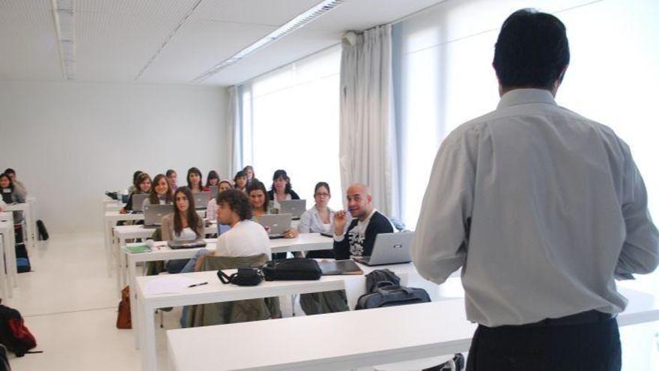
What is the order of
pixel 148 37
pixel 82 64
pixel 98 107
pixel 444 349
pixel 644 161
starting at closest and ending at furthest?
pixel 444 349 < pixel 644 161 < pixel 148 37 < pixel 82 64 < pixel 98 107

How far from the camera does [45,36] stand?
20.9 ft

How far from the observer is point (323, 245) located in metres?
4.81

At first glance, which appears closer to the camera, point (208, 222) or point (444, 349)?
point (444, 349)

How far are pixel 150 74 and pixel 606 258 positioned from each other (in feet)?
31.7

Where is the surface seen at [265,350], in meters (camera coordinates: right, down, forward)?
(-0.22, 0.57, 1.91)

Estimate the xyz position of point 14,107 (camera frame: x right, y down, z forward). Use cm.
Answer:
(-598, -148, 1057)

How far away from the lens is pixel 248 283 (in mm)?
3070

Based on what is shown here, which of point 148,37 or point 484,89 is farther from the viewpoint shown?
point 148,37

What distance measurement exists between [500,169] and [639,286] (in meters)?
2.88

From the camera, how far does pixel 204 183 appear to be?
12.0 meters

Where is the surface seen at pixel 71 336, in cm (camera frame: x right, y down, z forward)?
(-212, 125, 458)

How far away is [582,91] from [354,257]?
2.00 m

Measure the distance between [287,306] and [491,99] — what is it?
8.20 ft

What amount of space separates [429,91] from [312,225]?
1810 mm

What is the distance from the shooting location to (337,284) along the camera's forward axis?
3230mm

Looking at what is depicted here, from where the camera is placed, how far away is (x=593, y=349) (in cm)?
129

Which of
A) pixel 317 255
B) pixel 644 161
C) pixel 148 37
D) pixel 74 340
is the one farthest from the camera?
pixel 148 37

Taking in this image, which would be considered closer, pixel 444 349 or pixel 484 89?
pixel 444 349

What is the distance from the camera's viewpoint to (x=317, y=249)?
479cm

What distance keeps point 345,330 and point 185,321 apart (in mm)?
1954

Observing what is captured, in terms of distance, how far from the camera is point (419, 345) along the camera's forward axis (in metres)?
2.00

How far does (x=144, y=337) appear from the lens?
3217mm
